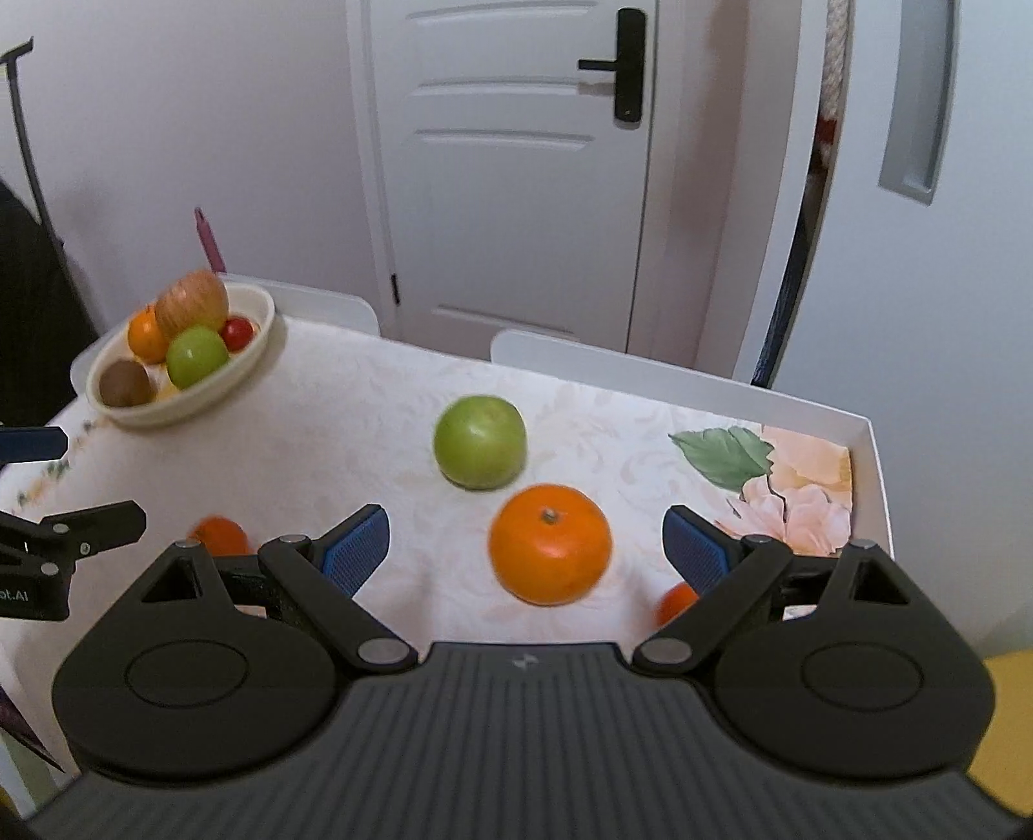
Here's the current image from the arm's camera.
estimated width of the green apple at pixel (478,435) (inches) = 2.0
proximity winner the kiwi at pixel (123,386) vs the small red fruit at pixel (238,331) = kiwi
more distant of the green apple at pixel (478,435) / the white bowl at pixel (249,302) = white bowl
d(the kiwi at pixel (123,386), the green apple at pixel (478,435)) (inches) = 12.0
the small red fruit at pixel (238,331)–the white bowl at pixel (249,302) distance (inches) = 2.4
